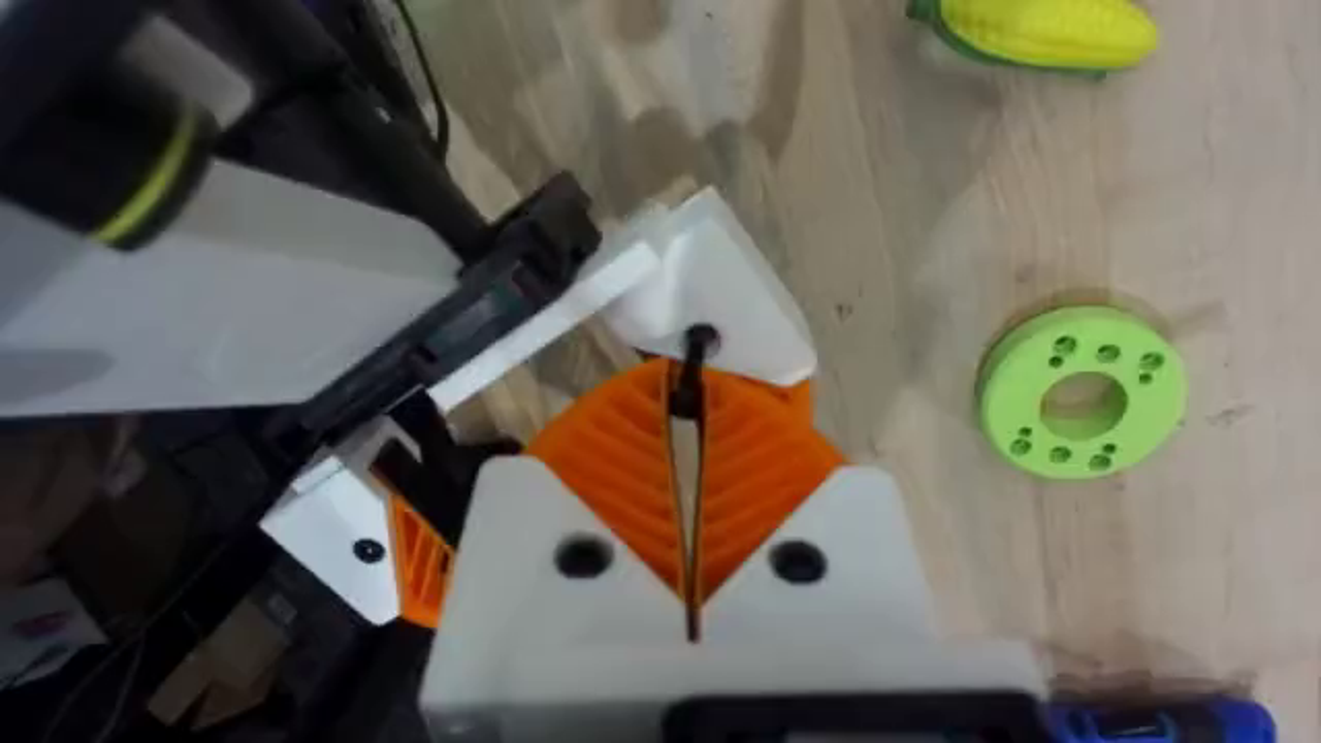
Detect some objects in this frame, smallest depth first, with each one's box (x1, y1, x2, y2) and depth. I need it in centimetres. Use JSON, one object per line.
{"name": "green round disc", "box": [978, 308, 1187, 479], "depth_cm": 37.5}
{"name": "cardboard box", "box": [0, 419, 136, 586], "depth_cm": 97.5}
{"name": "cardboard box", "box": [149, 596, 289, 731], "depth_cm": 174.9}

